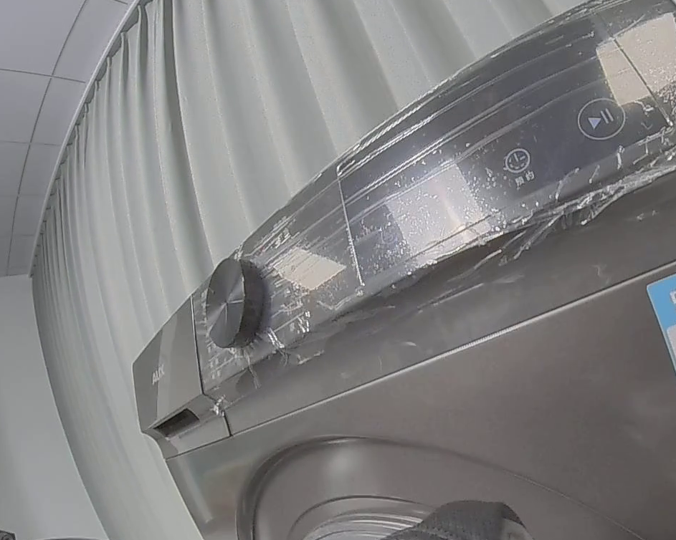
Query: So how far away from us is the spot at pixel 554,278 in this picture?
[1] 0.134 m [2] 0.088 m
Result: 1
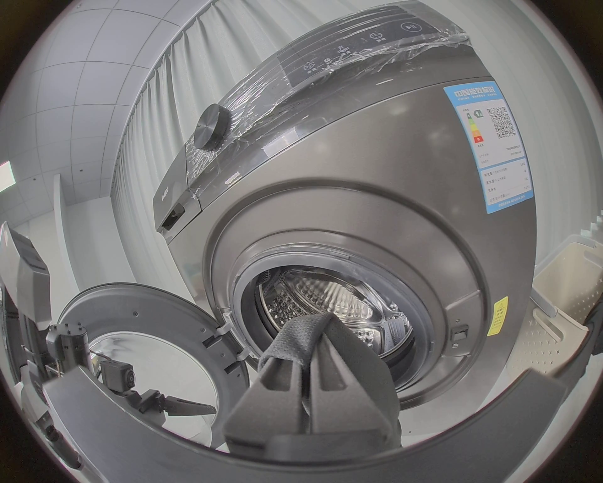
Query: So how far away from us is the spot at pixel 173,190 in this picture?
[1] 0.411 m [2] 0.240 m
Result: 2
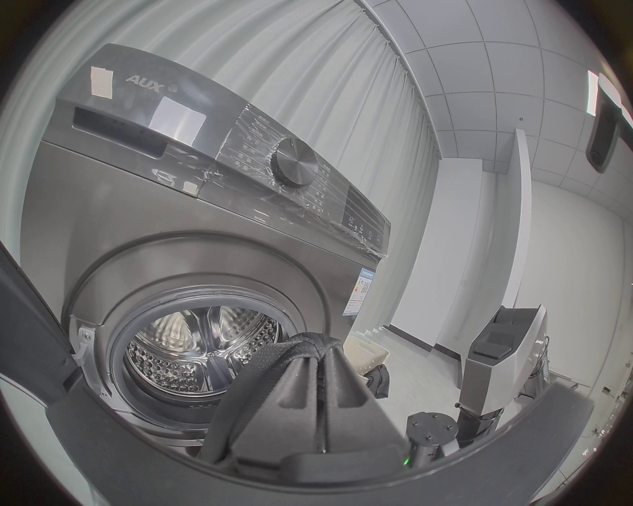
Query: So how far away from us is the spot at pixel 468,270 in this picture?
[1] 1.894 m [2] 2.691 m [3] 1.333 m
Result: 1
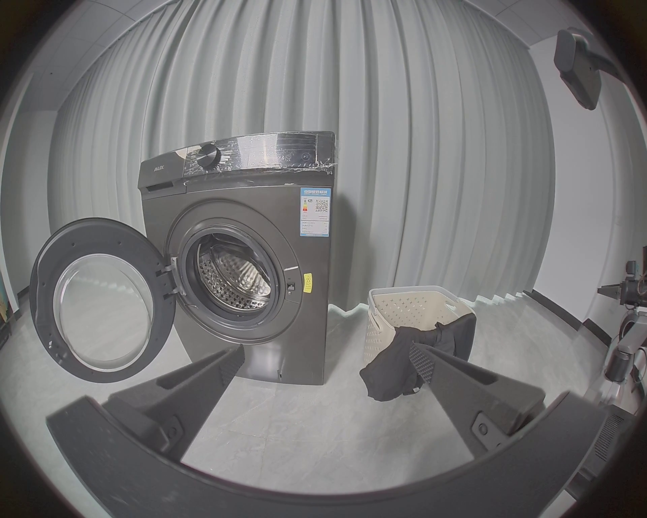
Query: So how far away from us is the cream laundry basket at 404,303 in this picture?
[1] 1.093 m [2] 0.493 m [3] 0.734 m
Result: 3
